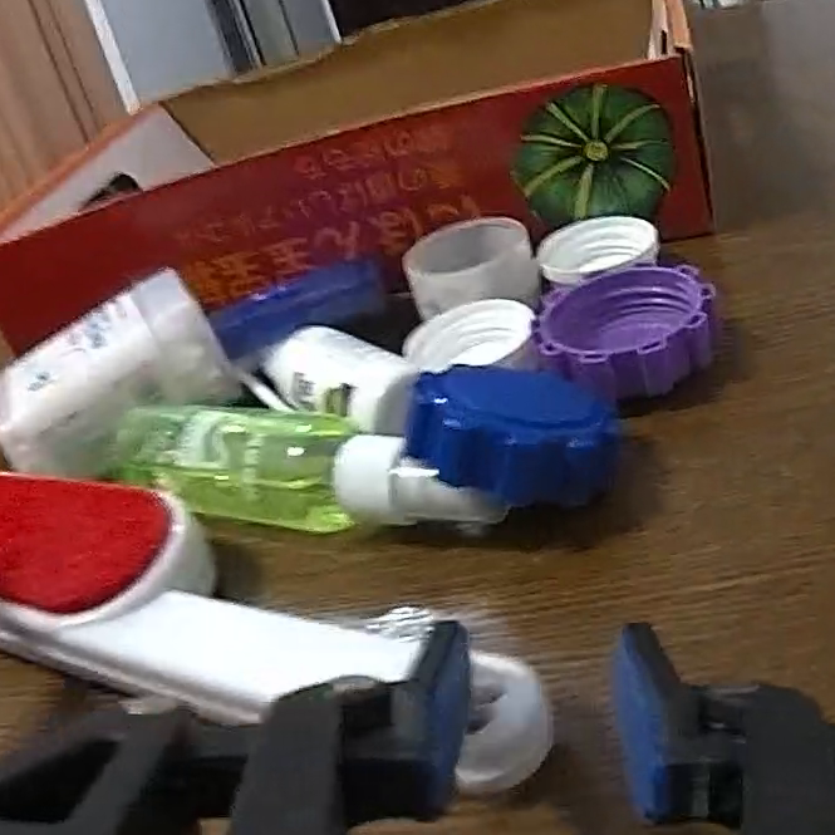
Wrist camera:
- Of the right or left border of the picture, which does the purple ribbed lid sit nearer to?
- Right
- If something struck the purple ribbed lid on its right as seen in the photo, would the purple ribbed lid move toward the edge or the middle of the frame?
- The middle
